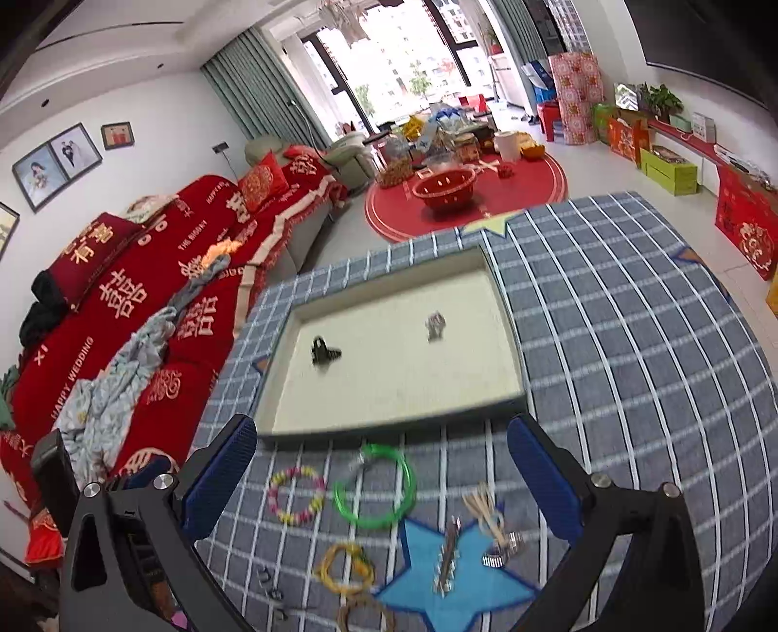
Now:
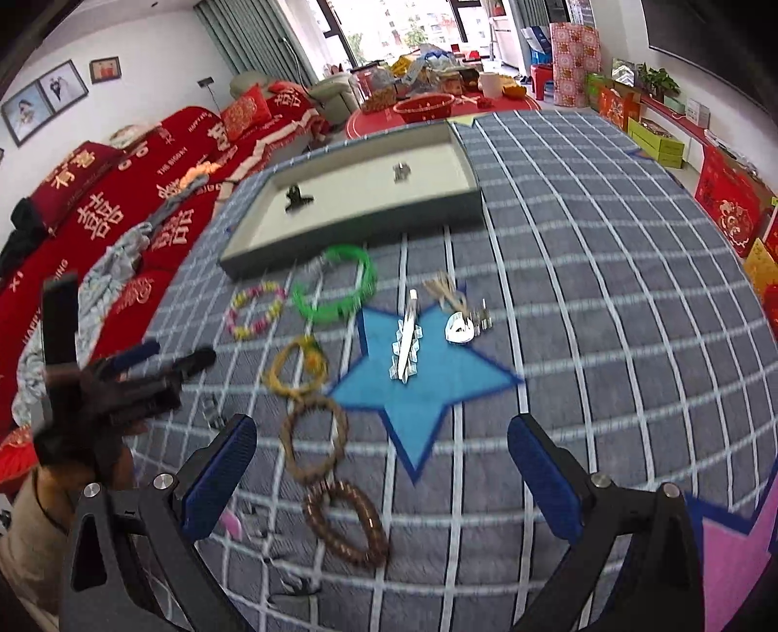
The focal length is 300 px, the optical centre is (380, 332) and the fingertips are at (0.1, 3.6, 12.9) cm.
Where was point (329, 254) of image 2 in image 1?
[366, 450]
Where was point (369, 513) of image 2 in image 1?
out of view
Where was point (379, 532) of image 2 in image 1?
out of view
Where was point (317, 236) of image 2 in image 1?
[352, 431]
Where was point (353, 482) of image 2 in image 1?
out of view
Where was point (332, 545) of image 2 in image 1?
out of view
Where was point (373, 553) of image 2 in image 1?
out of view
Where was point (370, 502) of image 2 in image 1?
out of view
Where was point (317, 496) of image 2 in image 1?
out of view
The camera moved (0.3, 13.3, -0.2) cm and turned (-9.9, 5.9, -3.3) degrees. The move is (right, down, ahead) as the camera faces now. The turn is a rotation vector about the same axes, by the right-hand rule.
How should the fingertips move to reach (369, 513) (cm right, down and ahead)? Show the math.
In image 1: out of view, so can't triangulate
Estimated depth ≈ 13.9 cm
Right of the camera ≈ -0.6 cm
Down from the camera ≈ 9.7 cm
Offset = (right, down, depth) - fingertips = (-0.6, 9.7, 13.9) - (0.1, 3.6, 12.9) = (-0.7, 6.1, 1.0) cm
Between the fingers? no
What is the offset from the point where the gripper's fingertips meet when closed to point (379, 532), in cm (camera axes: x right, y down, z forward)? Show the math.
In image 1: out of view, so can't triangulate
Estimated depth ≈ 13.0 cm
Right of the camera ≈ 0.0 cm
Down from the camera ≈ 10.3 cm
Offset = (right, down, depth) - fingertips = (0.0, 10.3, 13.0) - (0.1, 3.6, 12.9) = (-0.1, 6.7, 0.1) cm
Between the fingers? no
